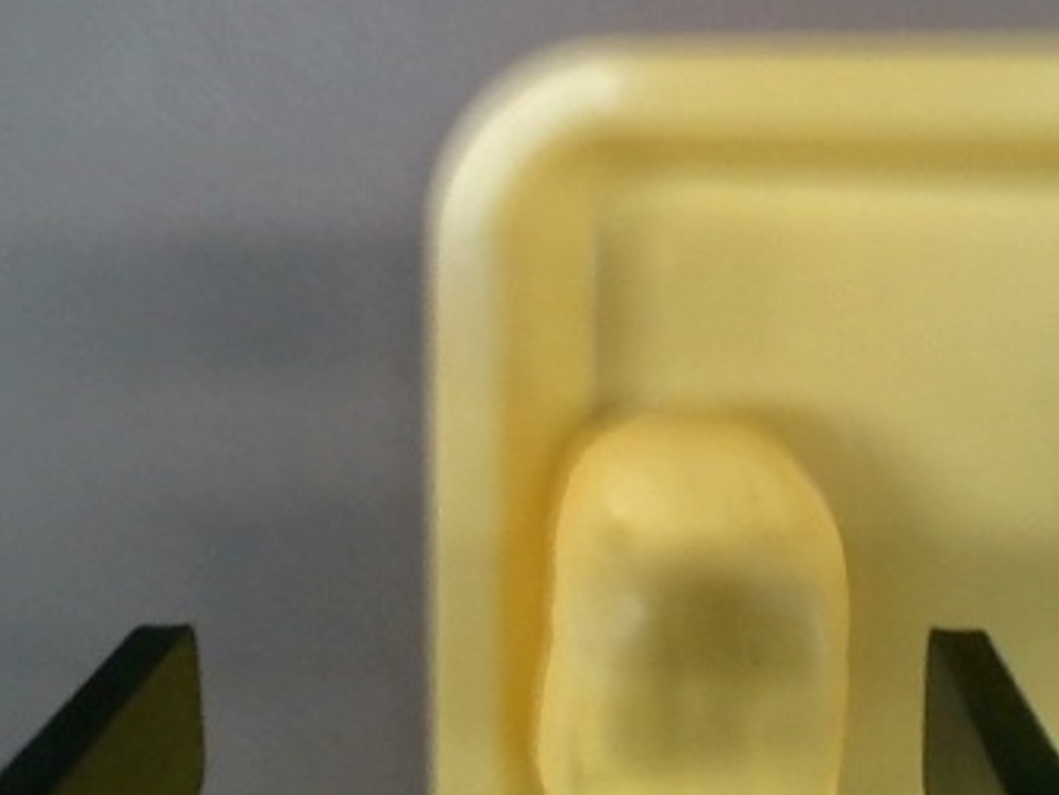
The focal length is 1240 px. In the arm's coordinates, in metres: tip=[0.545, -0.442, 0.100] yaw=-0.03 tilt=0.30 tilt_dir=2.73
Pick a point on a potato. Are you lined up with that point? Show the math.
Potato: pixel (688, 701)
Where the gripper would land: (691, 581)
Offset right in the image: about -0.001 m
Offset up in the image: about -0.024 m
Image right, in the arm's axes = (cos(yaw), sin(yaw)) = (cos(-0.03), sin(-0.03)) = (1.000, -0.030)
Image up, in the arm's axes = (-sin(yaw), cos(yaw)) = (0.030, 1.000)
Move = offset right * image right + offset up * image up = -0.001 * (1.000, -0.030) + (-0.024) * (0.030, 1.000) = (-0.002, -0.024) m
New position = tip + move = (0.545, -0.442) + (-0.002, -0.024) = (0.543, -0.466) m
Length of the move = sqrt((-0.002)^2 + (-0.024)^2) = 0.024 m
Lined up (within 0.02 m)? 0.024 >= 0.02, so no
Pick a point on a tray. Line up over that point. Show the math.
Tray: pixel (949, 103)
Where the gripper would land: (691, 581)
Offset right in the image: about 0.049 m
Offset up in the image: about 0.088 m
Image right, in the arm's axes = (cos(yaw), sin(yaw)) = (cos(-0.03), sin(-0.03)) = (1.000, -0.030)
Image up, in the arm's axes = (-sin(yaw), cos(yaw)) = (0.030, 1.000)
Move = offset right * image right + offset up * image up = 0.049 * (1.000, -0.030) + 0.088 * (0.030, 1.000) = (0.052, 0.087) m
New position = tip + move = (0.545, -0.442) + (0.052, 0.087) = (0.597, -0.355) m
Length of the move = sqrt(0.052^2 + 0.087^2) = 0.101 m
Lined up before the move (within 0.02 m)? 0.101 >= 0.02, so no
